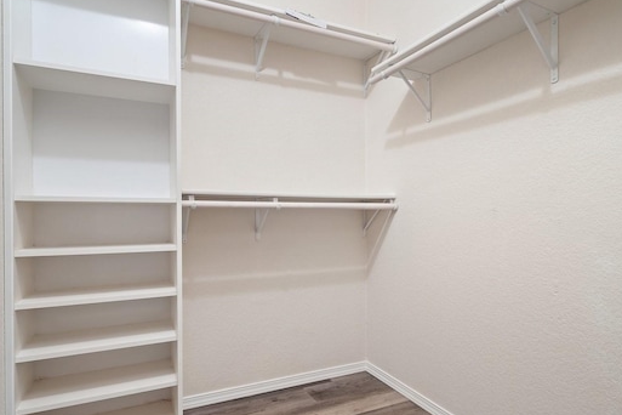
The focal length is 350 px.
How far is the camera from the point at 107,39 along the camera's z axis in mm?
1751

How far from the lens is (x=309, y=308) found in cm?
224

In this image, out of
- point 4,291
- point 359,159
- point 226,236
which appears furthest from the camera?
point 359,159

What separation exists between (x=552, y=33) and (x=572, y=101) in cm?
30

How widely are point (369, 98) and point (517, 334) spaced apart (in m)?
1.66

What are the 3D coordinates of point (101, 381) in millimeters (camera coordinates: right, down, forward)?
(-978, 811, 1530)

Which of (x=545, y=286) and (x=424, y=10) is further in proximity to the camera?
(x=424, y=10)

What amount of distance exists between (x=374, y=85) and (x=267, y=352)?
1.87m

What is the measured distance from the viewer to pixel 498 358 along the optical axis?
1.57 metres

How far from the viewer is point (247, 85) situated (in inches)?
82.8

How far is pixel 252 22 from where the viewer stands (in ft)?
6.34

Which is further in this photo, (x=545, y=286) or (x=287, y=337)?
(x=287, y=337)

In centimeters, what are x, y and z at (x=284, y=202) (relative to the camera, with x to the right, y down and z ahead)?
(-16, -3, 204)

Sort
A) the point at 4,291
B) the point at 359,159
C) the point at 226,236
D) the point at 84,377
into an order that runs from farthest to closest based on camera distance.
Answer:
the point at 359,159 > the point at 226,236 > the point at 84,377 > the point at 4,291

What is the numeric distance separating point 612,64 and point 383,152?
1.19 meters

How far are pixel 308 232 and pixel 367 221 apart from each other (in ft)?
1.46

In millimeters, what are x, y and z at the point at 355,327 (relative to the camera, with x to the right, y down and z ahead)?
(310, 837, 2391)

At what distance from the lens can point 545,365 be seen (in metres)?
1.40

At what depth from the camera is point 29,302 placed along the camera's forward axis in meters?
1.34

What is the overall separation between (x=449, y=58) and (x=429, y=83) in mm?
213

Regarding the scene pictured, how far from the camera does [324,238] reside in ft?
7.56

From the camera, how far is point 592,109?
1.31 meters

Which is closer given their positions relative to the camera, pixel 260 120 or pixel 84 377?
pixel 84 377
